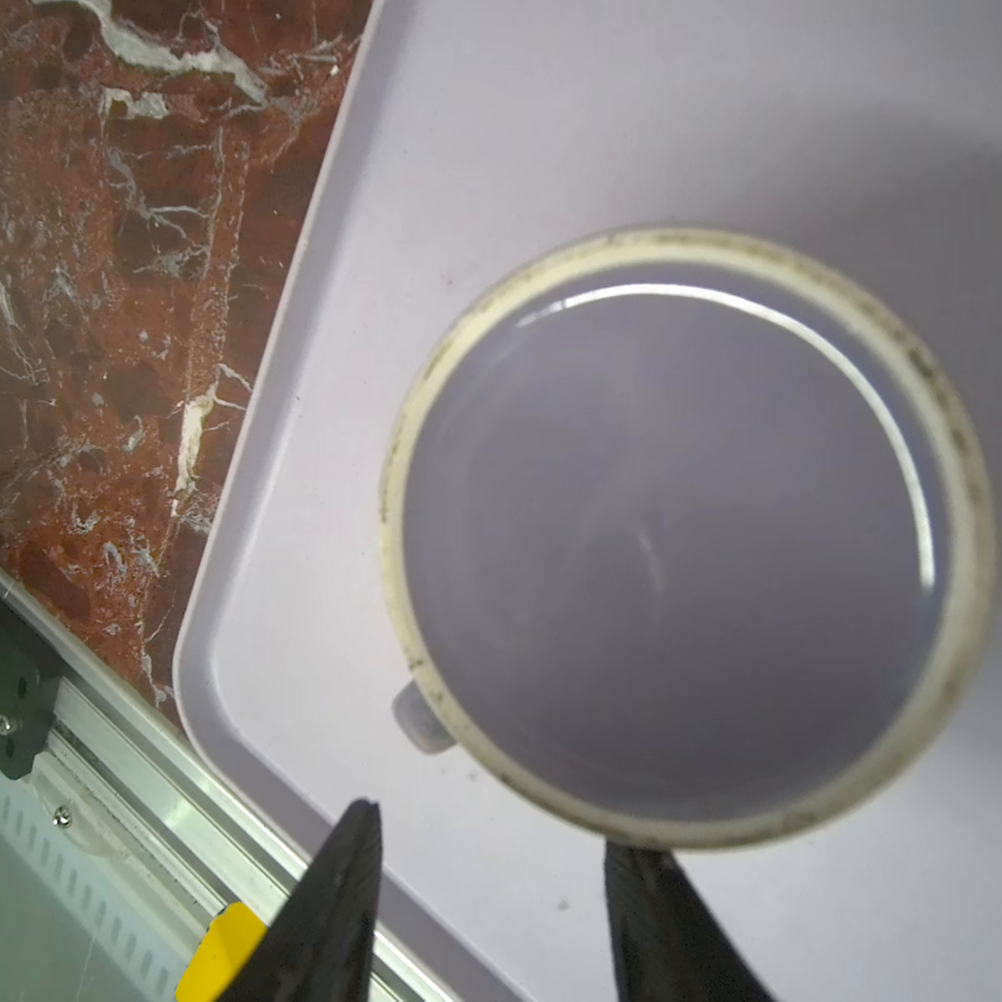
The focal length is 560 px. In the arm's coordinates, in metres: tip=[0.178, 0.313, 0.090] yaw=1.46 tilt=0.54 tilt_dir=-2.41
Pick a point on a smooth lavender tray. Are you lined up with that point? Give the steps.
Smooth lavender tray: at (571, 130)
Spot straight below the gripper: (588, 659)
Offset right in the picture ≈ -0.006 m
Offset up in the picture ≈ 0.136 m
Picture right, in the arm's axes = (cos(yaw), sin(yaw)) = (cos(1.46), sin(1.46)) = (0.111, 0.994)
Picture up, in the arm's axes = (-sin(yaw), cos(yaw)) = (-0.994, 0.111)
Move = offset right × picture right + offset up × picture up = -0.006 × (0.111, 0.994) + 0.136 × (-0.994, 0.111) = (-0.136, 0.009) m
New position = tip + move = (0.178, 0.313) + (-0.136, 0.009) = (0.042, 0.322) m
Length of the move = √((-0.136)² + 0.009²) = 0.136 m
Lined up (within 0.02 m)? 0.136 ≥ 0.02, so no
